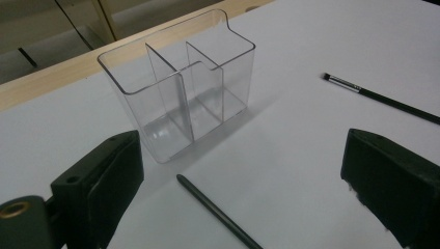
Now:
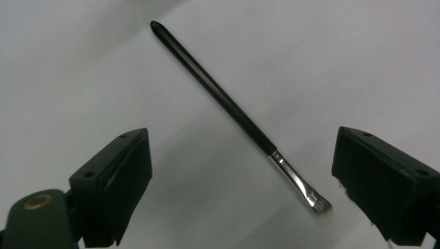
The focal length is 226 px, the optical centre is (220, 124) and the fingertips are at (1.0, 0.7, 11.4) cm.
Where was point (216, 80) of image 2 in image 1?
[226, 213]
